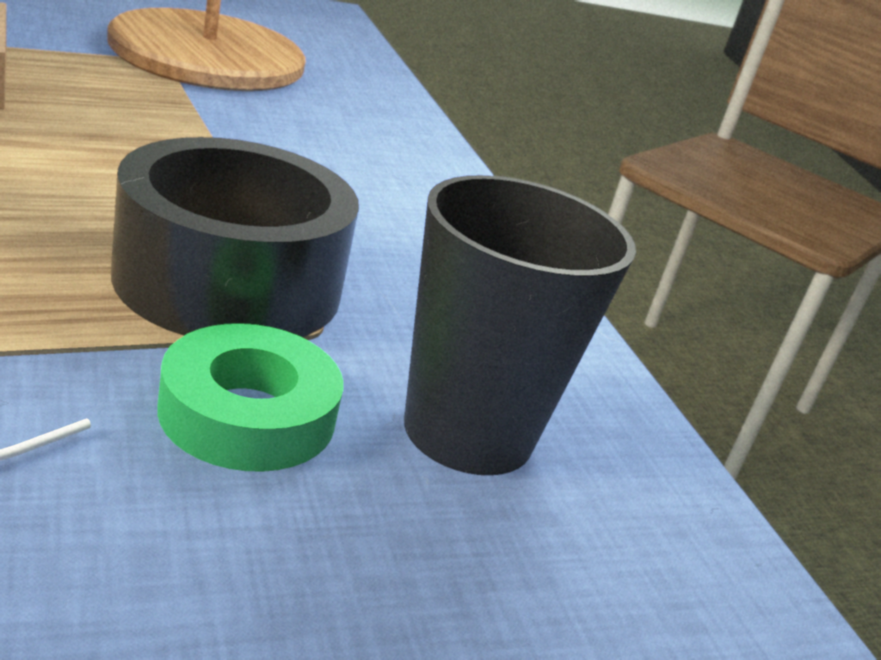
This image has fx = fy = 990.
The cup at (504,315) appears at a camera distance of three hundred twenty-four millimetres.
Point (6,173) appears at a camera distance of four hundred eighty-three millimetres.
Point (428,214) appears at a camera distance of three hundred thirty-six millimetres.
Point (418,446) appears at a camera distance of three hundred seventy-three millimetres.
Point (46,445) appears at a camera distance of three hundred thirty millimetres.
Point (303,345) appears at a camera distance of three hundred eighty-two millimetres.
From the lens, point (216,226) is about three hundred eighty-one millimetres away.
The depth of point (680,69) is four thousand five hundred twenty-seven millimetres.
